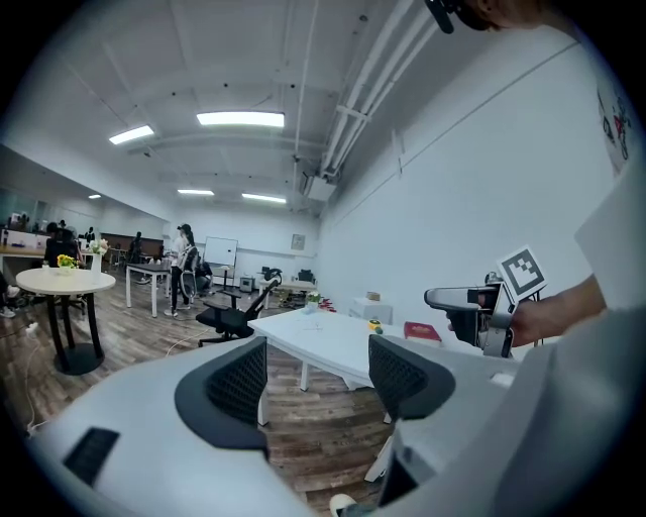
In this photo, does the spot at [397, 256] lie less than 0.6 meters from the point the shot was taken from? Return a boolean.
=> False
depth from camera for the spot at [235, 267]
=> 5.22 meters.
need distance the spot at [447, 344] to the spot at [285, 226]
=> 5.73 meters.
